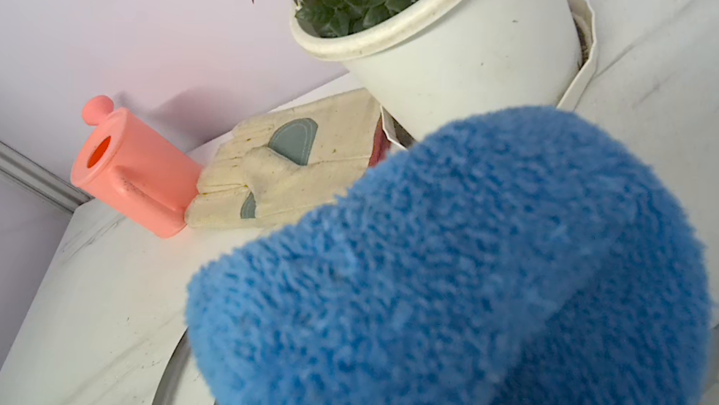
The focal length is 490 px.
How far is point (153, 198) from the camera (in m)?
0.517
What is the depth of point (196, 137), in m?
0.696
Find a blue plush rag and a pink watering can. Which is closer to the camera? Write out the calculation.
Blue plush rag: pixel (452, 346), depth ≈ 6.0 cm
Pink watering can: pixel (136, 172), depth ≈ 51.1 cm
Depths: 6.0 < 51.1
Closer: blue plush rag
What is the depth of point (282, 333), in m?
0.064
